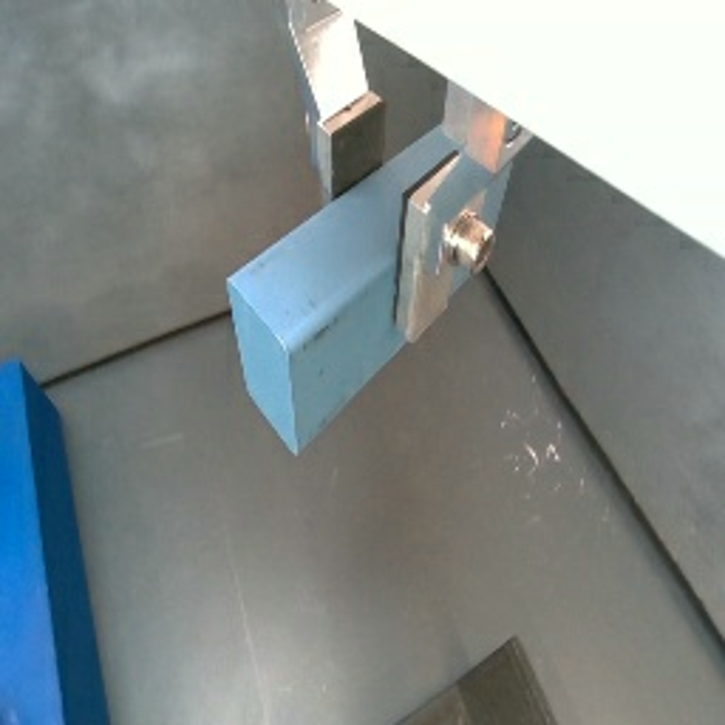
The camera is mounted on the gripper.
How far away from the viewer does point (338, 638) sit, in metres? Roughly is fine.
The camera is 0.26 metres from point (338, 638).

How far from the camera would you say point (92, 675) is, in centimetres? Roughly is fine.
The depth is 23 centimetres.

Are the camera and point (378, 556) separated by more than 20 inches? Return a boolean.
false

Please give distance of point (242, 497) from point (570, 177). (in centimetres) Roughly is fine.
~31 centimetres

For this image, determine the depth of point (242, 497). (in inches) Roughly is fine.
Close to 12 inches.

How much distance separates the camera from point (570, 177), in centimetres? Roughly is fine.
Close to 35 centimetres.

